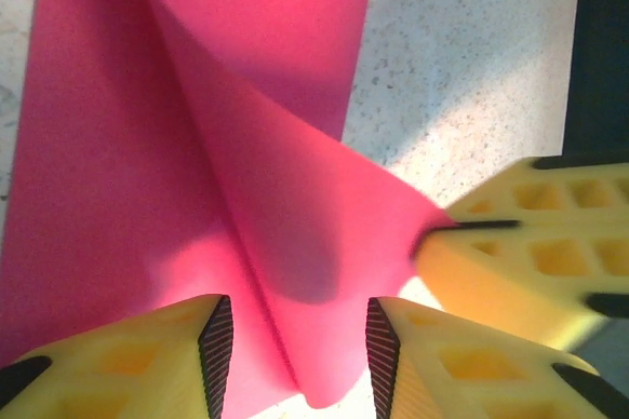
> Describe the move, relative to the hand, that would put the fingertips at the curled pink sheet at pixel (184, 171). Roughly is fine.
Estimate: 0.03 metres to the left, 0.03 metres up and 0.02 metres forward.
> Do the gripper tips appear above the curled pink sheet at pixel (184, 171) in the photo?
No.
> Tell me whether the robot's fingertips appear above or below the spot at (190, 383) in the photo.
In the photo, the robot's fingertips are above the spot at (190, 383).
